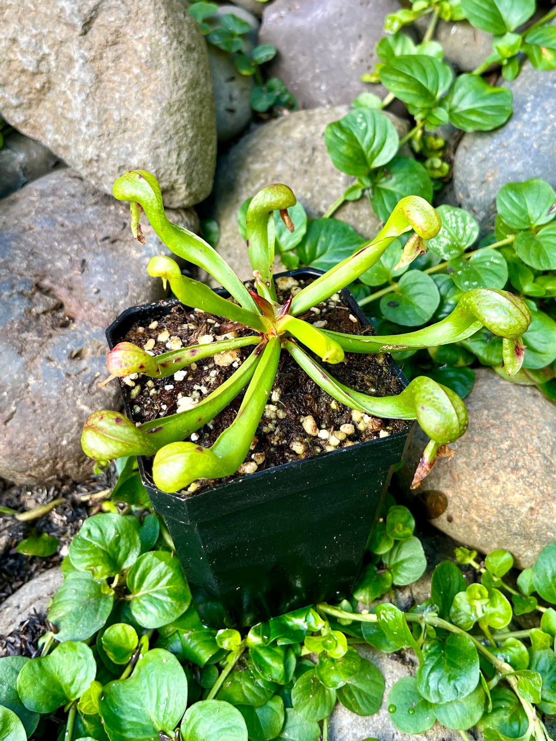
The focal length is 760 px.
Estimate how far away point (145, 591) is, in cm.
23.1
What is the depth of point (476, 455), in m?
0.251
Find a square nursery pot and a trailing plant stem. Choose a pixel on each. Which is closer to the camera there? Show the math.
Square nursery pot: at (275, 514), depth ≈ 19.6 cm
Trailing plant stem: at (434, 270), depth ≈ 26.9 cm
Depths: 19.6 < 26.9
Closer: square nursery pot
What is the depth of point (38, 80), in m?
0.260
